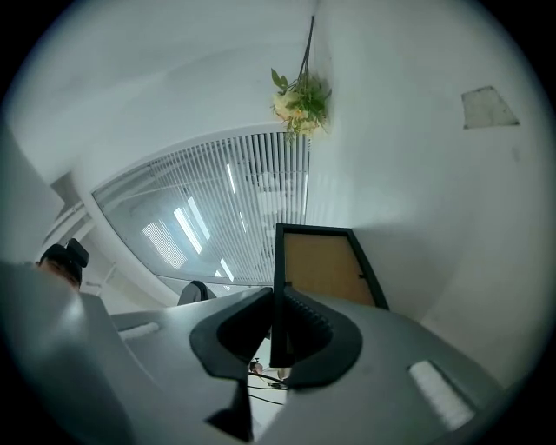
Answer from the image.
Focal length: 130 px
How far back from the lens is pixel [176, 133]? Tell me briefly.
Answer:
The estimated depth of pixel [176, 133] from the camera is 429 mm.
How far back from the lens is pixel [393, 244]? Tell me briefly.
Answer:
The estimated depth of pixel [393, 244] from the camera is 105 mm.
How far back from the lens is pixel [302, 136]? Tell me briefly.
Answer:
The estimated depth of pixel [302, 136] from the camera is 440 mm.
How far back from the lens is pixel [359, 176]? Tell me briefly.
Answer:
The estimated depth of pixel [359, 176] from the camera is 161 mm.
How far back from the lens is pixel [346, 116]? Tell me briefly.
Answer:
The estimated depth of pixel [346, 116] from the camera is 161 mm.
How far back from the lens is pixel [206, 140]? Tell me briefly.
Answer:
The estimated depth of pixel [206, 140] from the camera is 456 mm.
